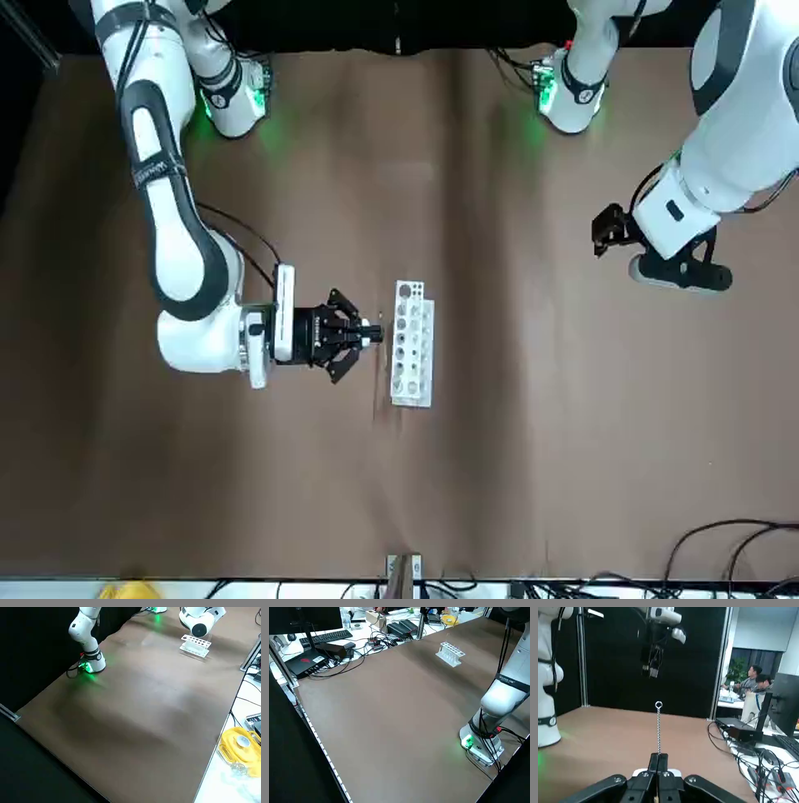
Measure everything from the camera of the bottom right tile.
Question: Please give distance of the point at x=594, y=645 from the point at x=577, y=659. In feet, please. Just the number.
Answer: 0.6

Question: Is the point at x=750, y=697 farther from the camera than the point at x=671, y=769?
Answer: yes

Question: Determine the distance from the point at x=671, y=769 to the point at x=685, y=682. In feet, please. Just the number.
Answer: 3.9

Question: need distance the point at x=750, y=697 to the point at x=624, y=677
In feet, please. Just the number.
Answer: 3.6

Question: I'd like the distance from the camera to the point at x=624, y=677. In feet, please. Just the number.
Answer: 4.4

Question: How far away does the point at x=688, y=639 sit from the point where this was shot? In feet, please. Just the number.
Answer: 4.0

